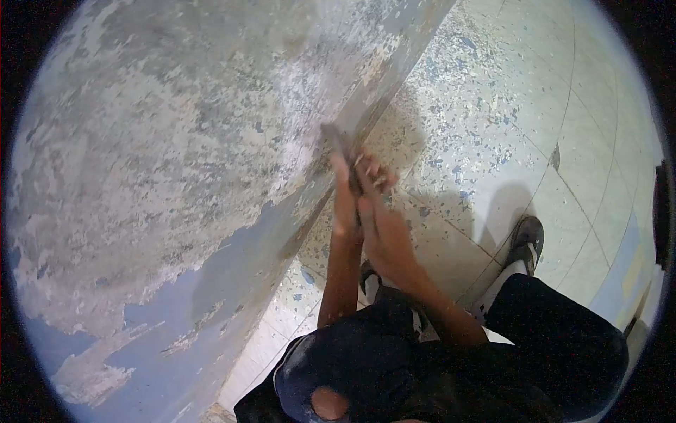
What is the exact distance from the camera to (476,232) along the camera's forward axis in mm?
440

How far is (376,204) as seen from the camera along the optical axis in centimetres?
27.7

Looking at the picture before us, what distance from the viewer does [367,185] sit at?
11.23 inches

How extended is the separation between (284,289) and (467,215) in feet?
1.767

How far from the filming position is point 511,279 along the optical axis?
0.349 meters

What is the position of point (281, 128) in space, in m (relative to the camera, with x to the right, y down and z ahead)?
(-0.055, -0.083, 0.190)

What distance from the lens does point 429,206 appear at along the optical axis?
0.461 meters

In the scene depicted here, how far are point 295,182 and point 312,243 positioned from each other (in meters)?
0.281

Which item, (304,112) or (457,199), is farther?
(457,199)

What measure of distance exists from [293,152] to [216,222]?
0.118 metres

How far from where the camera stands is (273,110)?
16.2 cm

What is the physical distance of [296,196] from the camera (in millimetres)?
337

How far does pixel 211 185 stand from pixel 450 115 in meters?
0.485

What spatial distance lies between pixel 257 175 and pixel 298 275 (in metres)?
0.436

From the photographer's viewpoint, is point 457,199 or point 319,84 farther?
point 457,199

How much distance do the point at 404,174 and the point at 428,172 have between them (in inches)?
2.15

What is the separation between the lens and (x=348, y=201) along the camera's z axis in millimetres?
281

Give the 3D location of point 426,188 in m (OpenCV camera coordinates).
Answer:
(0.194, -0.062, 0.456)

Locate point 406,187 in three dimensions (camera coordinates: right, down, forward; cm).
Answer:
(15.0, -6.3, 46.9)

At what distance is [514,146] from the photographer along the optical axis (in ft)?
1.220
